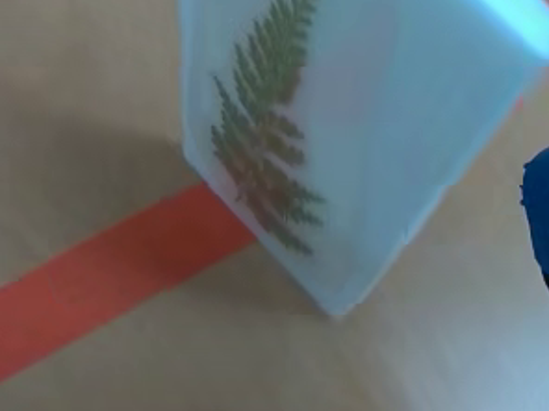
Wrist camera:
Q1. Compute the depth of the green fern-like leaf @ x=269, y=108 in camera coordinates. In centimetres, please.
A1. 12.0

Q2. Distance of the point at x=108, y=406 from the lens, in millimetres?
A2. 165

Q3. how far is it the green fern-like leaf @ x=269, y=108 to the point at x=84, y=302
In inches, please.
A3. 3.1

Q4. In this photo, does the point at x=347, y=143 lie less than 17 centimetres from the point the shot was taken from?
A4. yep

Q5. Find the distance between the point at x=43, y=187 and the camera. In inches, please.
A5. 7.1

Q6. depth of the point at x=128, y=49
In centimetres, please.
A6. 19.4

